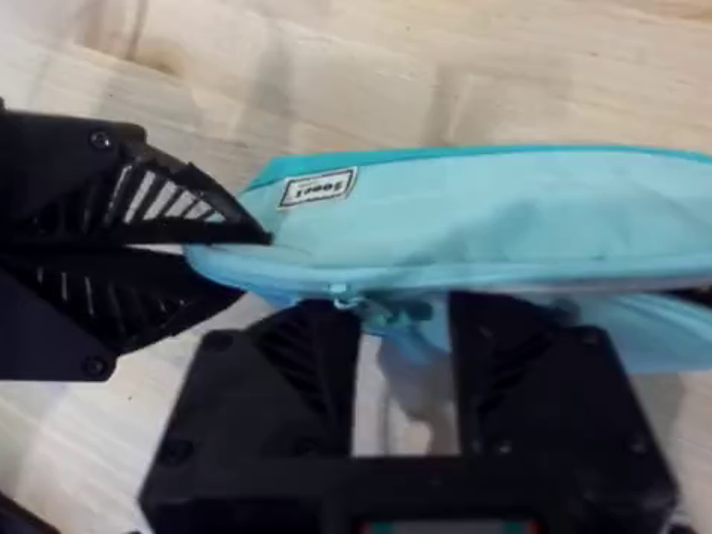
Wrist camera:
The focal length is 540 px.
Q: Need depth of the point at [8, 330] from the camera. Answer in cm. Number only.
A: 18.3
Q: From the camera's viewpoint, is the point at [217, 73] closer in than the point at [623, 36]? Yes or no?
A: no
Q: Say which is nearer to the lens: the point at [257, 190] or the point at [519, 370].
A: point at [519, 370]
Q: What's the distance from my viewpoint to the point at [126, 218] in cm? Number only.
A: 19.1
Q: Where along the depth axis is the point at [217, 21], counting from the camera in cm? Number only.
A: 30.5
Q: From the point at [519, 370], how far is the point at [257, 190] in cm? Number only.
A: 15.2
